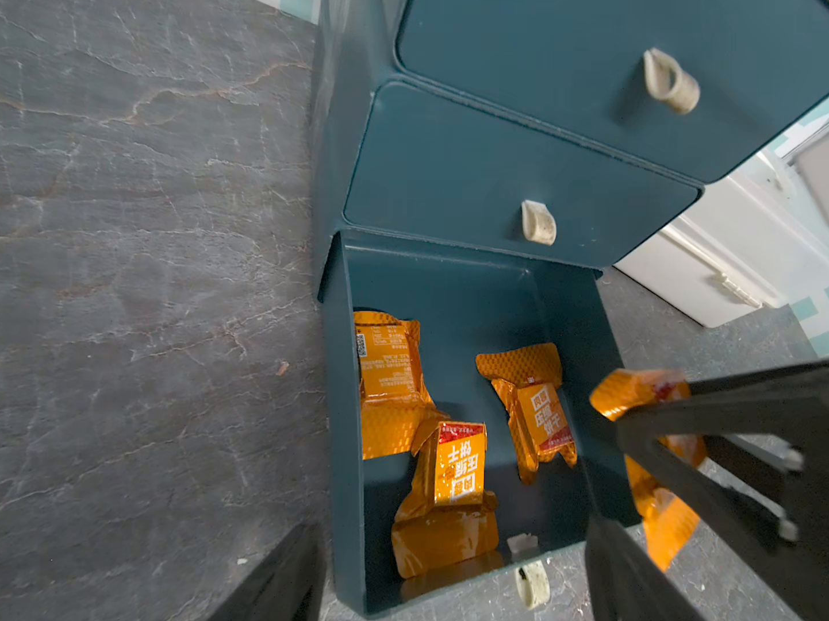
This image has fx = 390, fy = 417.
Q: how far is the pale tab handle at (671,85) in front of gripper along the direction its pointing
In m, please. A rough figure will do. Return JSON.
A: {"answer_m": 0.09}
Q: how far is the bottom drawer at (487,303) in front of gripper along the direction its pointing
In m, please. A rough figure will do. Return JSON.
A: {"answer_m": 0.22}
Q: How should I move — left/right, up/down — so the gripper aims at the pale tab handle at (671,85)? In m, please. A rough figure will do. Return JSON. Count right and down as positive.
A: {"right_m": 0.08, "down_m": -0.10}
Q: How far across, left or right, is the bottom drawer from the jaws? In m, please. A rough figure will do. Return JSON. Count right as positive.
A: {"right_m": 0.03}
